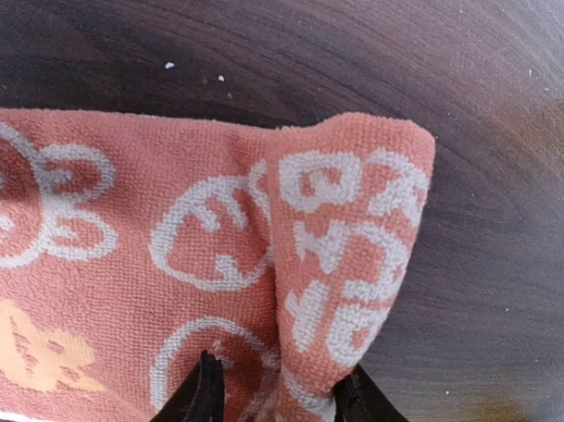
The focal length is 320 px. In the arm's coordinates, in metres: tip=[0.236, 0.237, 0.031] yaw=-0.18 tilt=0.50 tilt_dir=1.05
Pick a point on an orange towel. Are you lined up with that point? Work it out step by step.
Orange towel: pixel (143, 243)
Spot straight below the gripper: (277, 368)
Error right in the picture ~ -0.040 m
Error up in the picture ~ 0.041 m
Picture right, in the arm's axes = (cos(yaw), sin(yaw)) = (cos(-0.18), sin(-0.18)) = (0.984, -0.179)
Picture up, in the arm's axes = (-sin(yaw), cos(yaw)) = (0.179, 0.984)
Move = error right * picture right + error up * picture up = -0.040 * (0.984, -0.179) + 0.041 * (0.179, 0.984) = (-0.032, 0.048) m
Target = tip + move = (0.236, 0.237) + (-0.032, 0.048) = (0.204, 0.285) m
Distance to move = sqrt((-0.032)**2 + 0.048**2) = 0.058 m
Lined up (within 0.02 m)? 0.058 >= 0.02, so no
